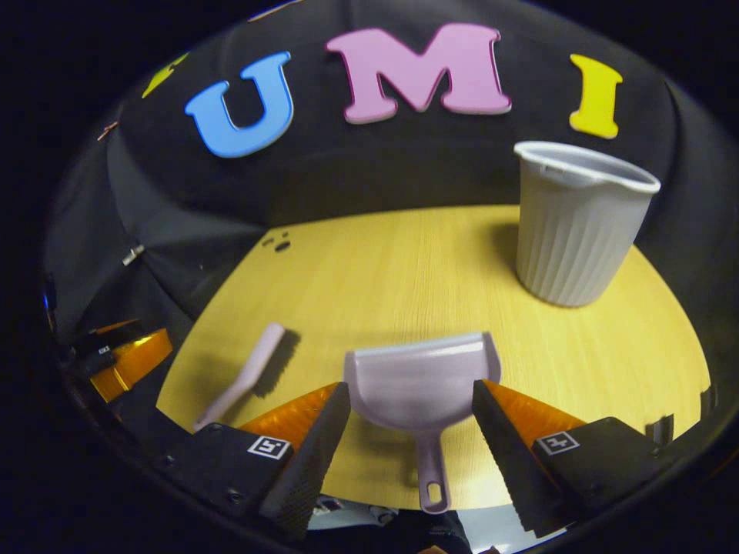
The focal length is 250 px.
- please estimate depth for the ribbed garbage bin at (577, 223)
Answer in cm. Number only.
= 20.3
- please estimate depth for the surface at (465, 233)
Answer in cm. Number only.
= 49.2
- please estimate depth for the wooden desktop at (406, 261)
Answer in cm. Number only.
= 46.7
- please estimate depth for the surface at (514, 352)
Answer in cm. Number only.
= 28.2
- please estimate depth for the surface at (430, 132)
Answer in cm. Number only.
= 35.8
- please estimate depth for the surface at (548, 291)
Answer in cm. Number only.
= 29.7
